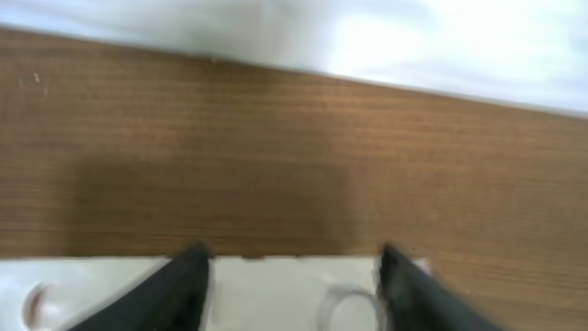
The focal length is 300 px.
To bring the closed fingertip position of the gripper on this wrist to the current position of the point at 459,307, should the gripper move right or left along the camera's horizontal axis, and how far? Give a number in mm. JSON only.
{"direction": "right", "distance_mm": 36}

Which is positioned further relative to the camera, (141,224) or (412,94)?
(412,94)

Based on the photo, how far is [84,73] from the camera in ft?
0.696

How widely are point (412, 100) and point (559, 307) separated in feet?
0.637

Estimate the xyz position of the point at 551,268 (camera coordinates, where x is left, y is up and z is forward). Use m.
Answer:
(-0.205, -0.079, 0.236)

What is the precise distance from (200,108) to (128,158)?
2.37 inches

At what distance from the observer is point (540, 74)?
23.9cm

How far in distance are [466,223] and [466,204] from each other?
0.016 m

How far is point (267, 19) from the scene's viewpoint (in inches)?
7.92

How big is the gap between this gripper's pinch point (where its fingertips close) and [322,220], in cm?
11.6

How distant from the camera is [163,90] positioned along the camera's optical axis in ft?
0.717

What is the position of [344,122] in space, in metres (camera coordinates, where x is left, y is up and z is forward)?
(-0.042, 0.036, 0.240)

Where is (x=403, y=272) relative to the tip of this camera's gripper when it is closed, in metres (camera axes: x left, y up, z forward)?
(-0.029, 0.003, -0.021)

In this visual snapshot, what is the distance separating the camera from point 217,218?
199mm

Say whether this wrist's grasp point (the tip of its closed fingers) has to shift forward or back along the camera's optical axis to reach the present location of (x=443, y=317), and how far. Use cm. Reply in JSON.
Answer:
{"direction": "back", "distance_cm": 3.7}

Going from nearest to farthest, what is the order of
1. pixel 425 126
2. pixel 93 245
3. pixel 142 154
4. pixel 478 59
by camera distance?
pixel 93 245 < pixel 142 154 < pixel 478 59 < pixel 425 126

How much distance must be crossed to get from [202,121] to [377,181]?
13.7 centimetres

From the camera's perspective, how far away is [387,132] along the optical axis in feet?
0.802

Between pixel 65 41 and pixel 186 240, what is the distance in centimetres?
17.0

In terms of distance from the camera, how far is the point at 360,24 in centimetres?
20.2

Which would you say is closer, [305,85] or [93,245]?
[93,245]

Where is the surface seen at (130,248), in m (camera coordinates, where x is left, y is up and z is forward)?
(0.100, -0.049, 0.184)

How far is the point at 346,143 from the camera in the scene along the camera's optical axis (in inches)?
9.25

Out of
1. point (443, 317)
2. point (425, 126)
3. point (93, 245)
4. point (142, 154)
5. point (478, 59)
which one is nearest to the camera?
point (443, 317)

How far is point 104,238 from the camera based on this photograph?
0.602 ft

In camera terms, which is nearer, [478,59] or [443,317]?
[443,317]
